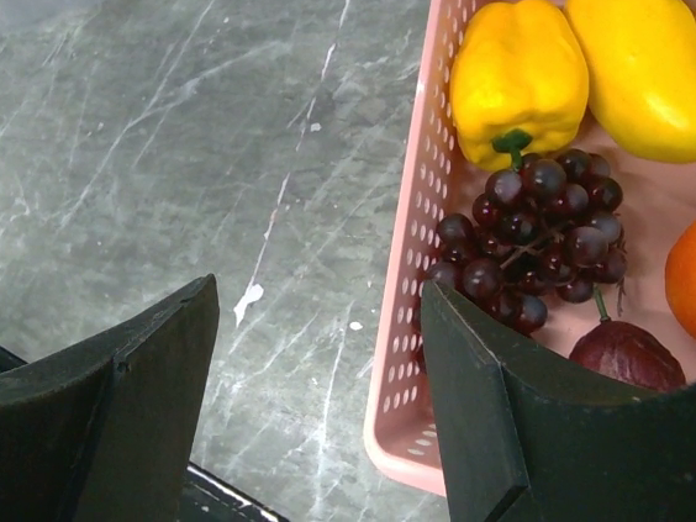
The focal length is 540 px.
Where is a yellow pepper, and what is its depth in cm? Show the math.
Location: (521, 70)
Endpoints: (450, 96), (586, 65)
Apparent size = sqrt((586 - 450)^2 + (96 - 65)^2) = 139 px
Real size ≈ 6.8 cm
Depth = focal length * real size / apparent size = 540 * 6.8 / 139 = 26.4 cm
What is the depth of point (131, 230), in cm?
43.2
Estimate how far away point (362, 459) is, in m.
0.34
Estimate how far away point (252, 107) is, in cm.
40.7
